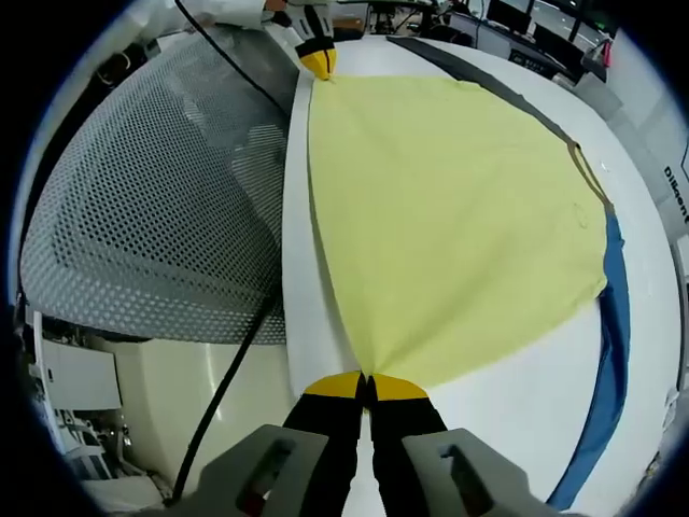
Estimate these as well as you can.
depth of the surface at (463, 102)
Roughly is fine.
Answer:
about 22 cm
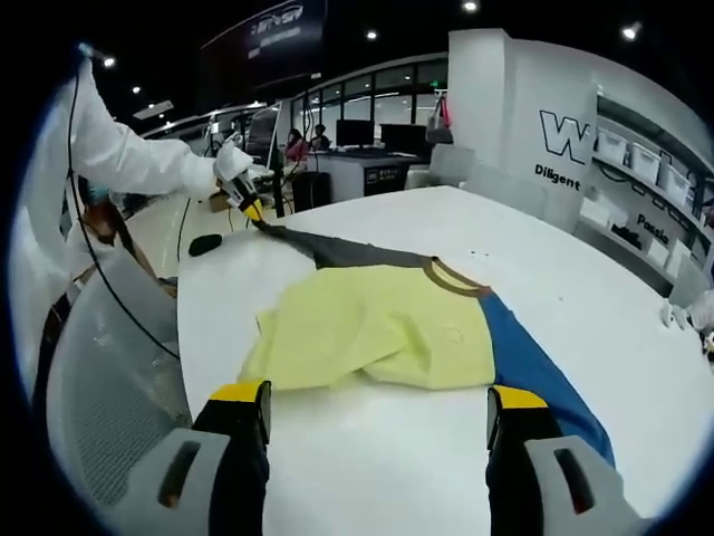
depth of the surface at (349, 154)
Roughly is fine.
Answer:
about 228 cm
